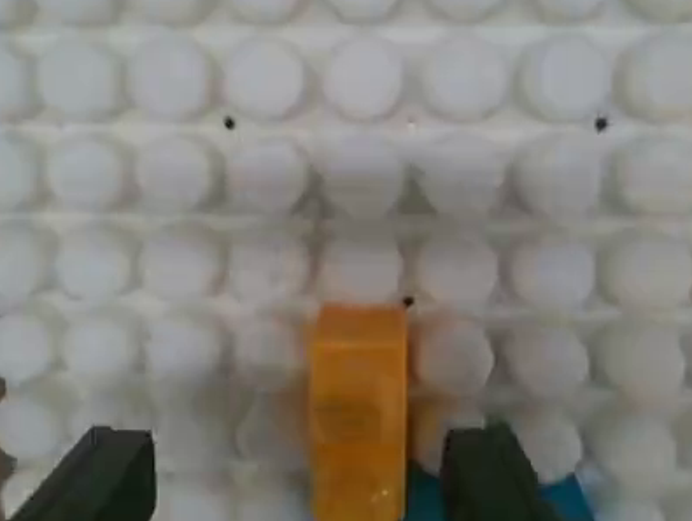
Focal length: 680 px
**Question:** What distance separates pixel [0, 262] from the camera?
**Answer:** 23.7 centimeters

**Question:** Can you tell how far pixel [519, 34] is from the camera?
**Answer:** 21.5 centimeters

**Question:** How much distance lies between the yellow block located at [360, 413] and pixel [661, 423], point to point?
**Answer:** 10.9 centimeters

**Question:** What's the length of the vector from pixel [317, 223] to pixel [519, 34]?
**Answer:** 9.1 centimeters

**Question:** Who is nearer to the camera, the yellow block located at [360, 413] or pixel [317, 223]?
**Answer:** the yellow block located at [360, 413]

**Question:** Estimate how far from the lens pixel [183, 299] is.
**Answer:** 23.8 centimeters

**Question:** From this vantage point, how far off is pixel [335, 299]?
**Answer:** 23.4 centimeters

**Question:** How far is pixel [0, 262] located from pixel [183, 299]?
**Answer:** 6.5 centimeters

